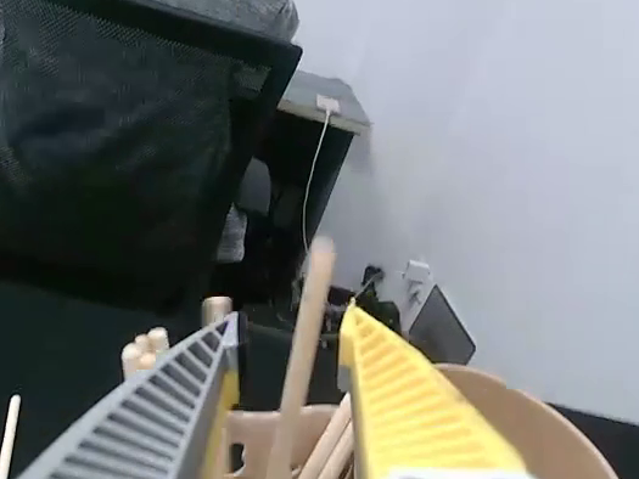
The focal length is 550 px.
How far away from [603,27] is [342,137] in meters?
0.63

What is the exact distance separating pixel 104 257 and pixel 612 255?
81.3cm

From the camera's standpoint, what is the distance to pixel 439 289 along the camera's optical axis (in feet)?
4.77

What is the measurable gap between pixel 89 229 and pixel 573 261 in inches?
32.65

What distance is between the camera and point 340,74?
1.60 meters

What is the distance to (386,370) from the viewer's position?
10.7cm

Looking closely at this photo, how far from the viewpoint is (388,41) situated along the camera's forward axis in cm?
155.2

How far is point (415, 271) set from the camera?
5.246 feet

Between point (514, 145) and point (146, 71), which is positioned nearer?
point (146, 71)

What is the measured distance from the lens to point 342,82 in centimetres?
164.9

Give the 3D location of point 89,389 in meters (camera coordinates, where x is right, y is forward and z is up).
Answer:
(-0.159, 0.375, -0.104)

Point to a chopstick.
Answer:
[303,356]

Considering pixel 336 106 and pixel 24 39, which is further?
pixel 336 106

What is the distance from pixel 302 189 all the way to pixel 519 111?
0.58m

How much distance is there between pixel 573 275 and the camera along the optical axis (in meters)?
1.03

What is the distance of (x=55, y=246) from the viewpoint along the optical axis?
74.9 centimetres

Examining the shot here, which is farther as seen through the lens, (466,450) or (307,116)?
(307,116)

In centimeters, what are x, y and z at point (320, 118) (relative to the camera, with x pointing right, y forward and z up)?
(0.3, 142.2, 31.2)
